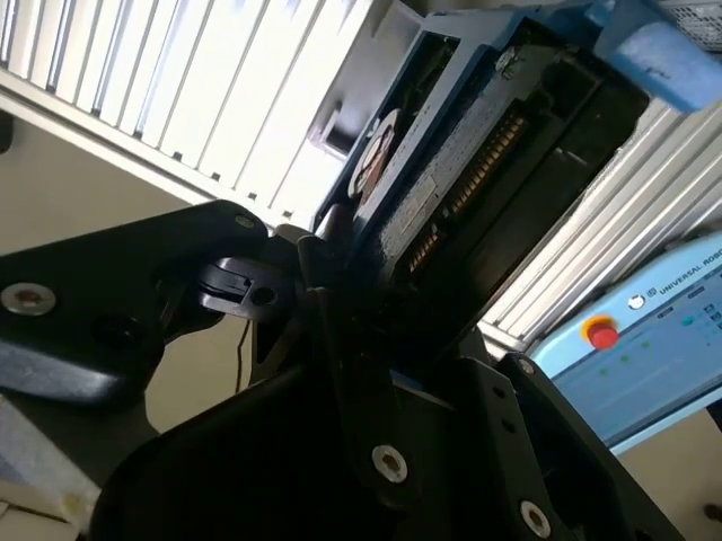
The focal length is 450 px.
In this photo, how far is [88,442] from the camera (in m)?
0.060

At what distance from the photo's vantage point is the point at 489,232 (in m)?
0.093

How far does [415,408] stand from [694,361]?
0.584m

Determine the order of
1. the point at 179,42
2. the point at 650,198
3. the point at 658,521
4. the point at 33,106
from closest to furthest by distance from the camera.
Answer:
the point at 658,521, the point at 179,42, the point at 33,106, the point at 650,198

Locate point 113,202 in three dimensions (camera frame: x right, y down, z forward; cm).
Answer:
(-65.9, -18.0, 118.1)

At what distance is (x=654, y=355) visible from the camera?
20.48 inches

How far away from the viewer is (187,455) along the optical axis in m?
0.061

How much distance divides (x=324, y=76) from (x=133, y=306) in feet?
1.226

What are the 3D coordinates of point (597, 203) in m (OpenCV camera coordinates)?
(0.245, -0.069, 0.459)

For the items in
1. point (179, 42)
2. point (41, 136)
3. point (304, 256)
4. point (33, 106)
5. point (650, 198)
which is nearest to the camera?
point (304, 256)

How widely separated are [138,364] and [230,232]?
4.3 centimetres

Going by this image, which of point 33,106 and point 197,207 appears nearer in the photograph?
point 197,207

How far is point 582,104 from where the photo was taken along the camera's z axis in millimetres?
81

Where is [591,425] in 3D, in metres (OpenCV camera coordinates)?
(0.300, 0.203, 0.575)

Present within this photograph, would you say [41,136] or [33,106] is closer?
[33,106]

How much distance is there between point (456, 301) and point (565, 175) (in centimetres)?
3.4

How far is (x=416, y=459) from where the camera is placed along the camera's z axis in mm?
71

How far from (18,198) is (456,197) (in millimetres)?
1483

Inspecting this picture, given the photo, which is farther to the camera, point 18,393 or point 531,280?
point 531,280

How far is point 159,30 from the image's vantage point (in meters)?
0.383

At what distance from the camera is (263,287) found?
0.107m

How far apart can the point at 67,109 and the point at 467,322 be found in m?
0.466

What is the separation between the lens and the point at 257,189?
1.488ft
